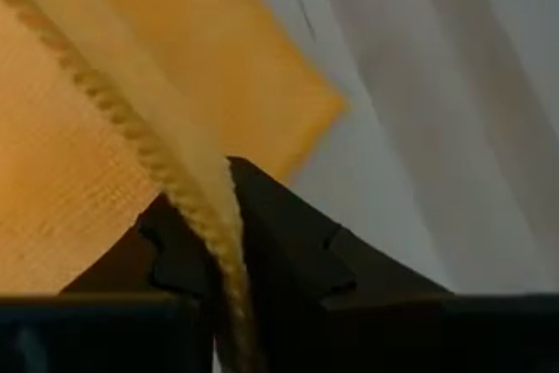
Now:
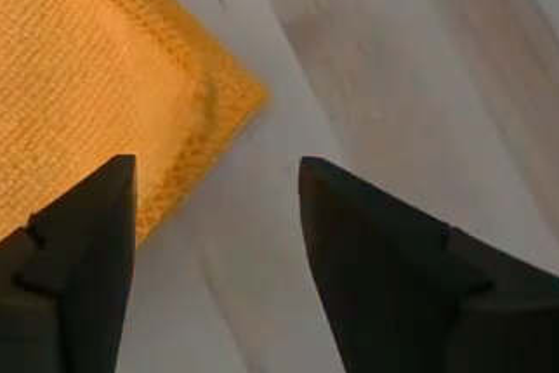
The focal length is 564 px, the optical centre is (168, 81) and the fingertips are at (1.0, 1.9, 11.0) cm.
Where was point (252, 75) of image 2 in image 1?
[334, 89]
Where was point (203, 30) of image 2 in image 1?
[303, 56]
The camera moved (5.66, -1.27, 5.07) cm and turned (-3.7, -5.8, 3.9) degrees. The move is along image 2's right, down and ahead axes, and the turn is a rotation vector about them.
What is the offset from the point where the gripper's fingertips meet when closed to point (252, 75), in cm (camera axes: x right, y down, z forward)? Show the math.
Match in image 1: (334, 89)
Lens distortion: small
Corrected for the turn = (334, 89) rotated by (3.7, 5.8, -3.9) degrees = (397, 38)
Disparity in x = 397 − 252 = 145 px
Pixels from centre = 397 − 168 = 229 px
Depth = (focal length × move right − pixels from centre × move ahead) / disparity = (564 × 5.66 − 229 × 5.07) / 145 = (3192.24 − 1161.03) / 145 = 2031.21 / 145 = 14.0 cm
Right of the camera = (x − centre x) × depth / focal length = (252 − 168) × 14.0 / 564 = 2.1 cm
Down from the camera = (y − centre y) × depth / focal length = (75 − 81) × 14.0 / 564 = -0.1 cm
Offset = (right, down, depth) − fingertips = (2.1, -0.1, 14.0) − (1.0, 1.9, 11.0) = (1.1, -2.0, 3.0) cm
Would closing now pinch that exact spot? no
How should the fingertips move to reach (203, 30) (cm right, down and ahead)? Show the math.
Match in image 1: (303, 56)
Lens distortion: small
Corrected for the turn = (303, 56) rotated by (3.7, 5.8, -3.9) degrees = (363, 7)
Disparity in x = 363 − 203 = 160 px
Pixels from centre = 363 − 168 = 195 px
Depth = (focal length × move right − pixels from centre × move ahead) / disparity = (564 × 5.66 − 195 × 5.07) / 160 = (3192.24 − 988.65) / 160 = 2203.59 / 160 = 13.8 cm
Right of the camera = (x − centre x) × depth / focal length = (203 − 168) × 13.8 / 564 = 0.9 cm
Down from the camera = (y − centre y) × depth / focal length = (30 − 81) × 13.8 / 564 = -1.2 cm
Offset = (right, down, depth) − fingertips = (0.9, -1.2, 13.8) − (1.0, 1.9, 11.0) = (-0.1, -3.1, 2.8) cm
Would closing now pinch that exact spot? no
